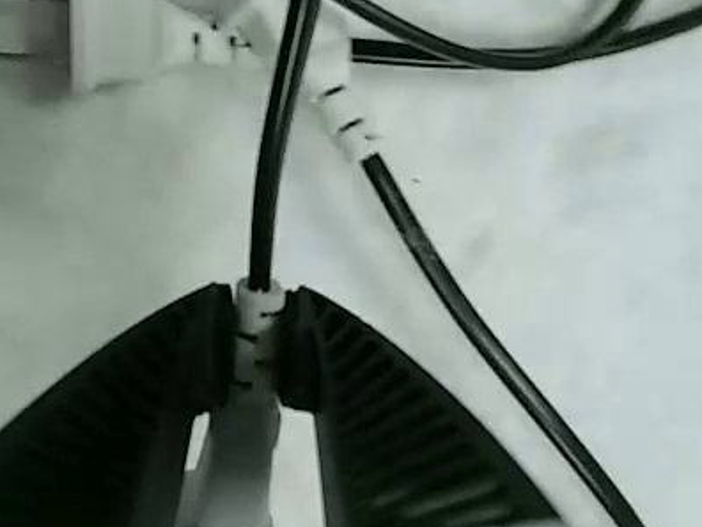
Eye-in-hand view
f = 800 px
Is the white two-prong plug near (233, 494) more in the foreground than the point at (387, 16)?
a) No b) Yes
b
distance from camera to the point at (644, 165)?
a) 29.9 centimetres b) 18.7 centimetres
b
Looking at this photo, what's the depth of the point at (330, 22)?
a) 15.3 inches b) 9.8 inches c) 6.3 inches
c
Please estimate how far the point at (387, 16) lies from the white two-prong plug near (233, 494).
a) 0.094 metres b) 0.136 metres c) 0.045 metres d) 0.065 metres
a
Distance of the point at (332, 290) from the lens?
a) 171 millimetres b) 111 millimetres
a
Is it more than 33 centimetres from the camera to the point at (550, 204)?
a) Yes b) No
b
